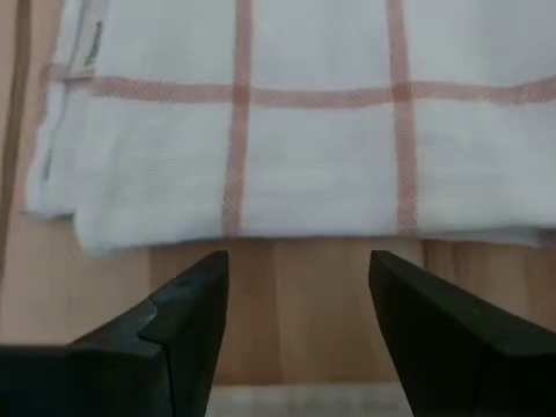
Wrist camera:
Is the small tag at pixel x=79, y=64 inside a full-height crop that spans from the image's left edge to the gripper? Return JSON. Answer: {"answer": "yes"}
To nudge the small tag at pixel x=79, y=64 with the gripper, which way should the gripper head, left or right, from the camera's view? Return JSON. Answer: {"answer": "left"}
